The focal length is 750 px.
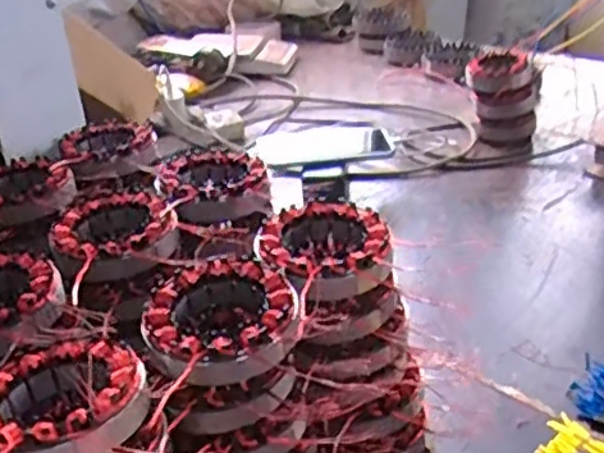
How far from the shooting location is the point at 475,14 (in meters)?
2.427

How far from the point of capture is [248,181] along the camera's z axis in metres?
0.580

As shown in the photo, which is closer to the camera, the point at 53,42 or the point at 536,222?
the point at 53,42

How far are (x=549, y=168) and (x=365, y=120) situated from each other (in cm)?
33.9

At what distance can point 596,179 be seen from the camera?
3.124 feet

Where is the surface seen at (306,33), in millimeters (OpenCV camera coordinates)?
(11, -432, 1705)

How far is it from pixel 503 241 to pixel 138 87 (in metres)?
0.601

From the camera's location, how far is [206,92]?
4.554 feet

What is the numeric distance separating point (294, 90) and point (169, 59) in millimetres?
313

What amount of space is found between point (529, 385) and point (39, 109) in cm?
49.6

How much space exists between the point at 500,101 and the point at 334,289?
0.688m

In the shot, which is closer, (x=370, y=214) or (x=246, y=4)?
(x=370, y=214)

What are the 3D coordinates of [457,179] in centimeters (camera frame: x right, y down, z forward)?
(20.6, -6.2, 99.6)

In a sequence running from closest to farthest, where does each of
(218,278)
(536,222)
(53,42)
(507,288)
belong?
(218,278), (53,42), (507,288), (536,222)

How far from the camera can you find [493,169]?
3.349 ft

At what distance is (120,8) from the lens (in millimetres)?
1610

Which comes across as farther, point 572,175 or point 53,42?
point 572,175

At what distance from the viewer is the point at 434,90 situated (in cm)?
124.4

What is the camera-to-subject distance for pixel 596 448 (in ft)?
1.698

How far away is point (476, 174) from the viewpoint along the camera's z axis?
100.6 centimetres

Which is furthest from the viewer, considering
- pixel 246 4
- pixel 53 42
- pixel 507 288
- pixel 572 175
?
pixel 246 4

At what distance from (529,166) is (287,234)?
0.612m

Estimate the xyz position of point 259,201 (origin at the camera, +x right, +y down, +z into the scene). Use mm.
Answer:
(-32, -18, 564)
